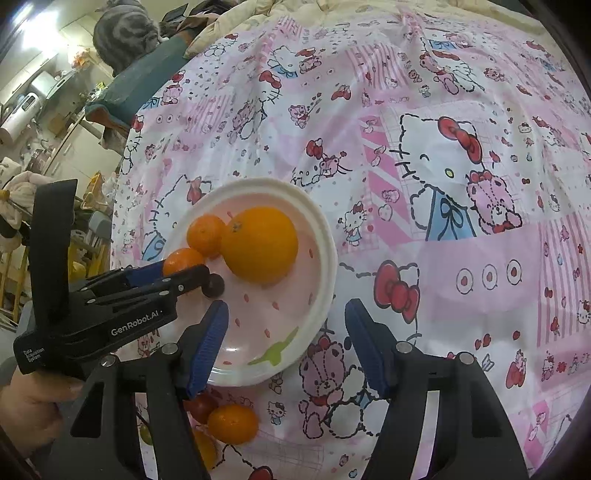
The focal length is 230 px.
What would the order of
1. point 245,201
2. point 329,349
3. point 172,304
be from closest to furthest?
1. point 172,304
2. point 329,349
3. point 245,201

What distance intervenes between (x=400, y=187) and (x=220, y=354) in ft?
0.685

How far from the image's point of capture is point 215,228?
0.218 m

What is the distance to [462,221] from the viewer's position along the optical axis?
0.452 ft

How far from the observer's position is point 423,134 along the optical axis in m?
0.162

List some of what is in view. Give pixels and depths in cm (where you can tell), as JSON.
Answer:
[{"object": "mandarin", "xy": [232, 423], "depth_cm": 13.4}, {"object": "dark red fruit", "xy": [201, 406], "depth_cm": 15.8}, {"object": "pink Hello Kitty sheet", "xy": [443, 184], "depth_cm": 14.2}, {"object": "plate", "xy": [321, 236], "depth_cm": 17.5}, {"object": "grey cat", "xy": [123, 33]}]

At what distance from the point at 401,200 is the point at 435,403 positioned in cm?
15.1

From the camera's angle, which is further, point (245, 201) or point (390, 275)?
point (245, 201)

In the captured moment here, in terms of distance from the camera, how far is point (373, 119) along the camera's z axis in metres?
0.208

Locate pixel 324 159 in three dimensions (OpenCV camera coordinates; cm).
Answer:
(4.0, -8.9, 22.1)

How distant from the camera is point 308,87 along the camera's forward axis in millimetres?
277

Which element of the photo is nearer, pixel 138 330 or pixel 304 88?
pixel 138 330

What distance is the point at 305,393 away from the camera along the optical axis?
0.481ft

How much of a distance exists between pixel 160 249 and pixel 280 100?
0.256 metres

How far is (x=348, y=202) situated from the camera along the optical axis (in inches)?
7.49

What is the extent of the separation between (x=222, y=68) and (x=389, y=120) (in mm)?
413

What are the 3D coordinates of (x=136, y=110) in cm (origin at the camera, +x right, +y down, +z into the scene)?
(-33.1, -30.0, 35.4)

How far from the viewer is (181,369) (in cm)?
6.4
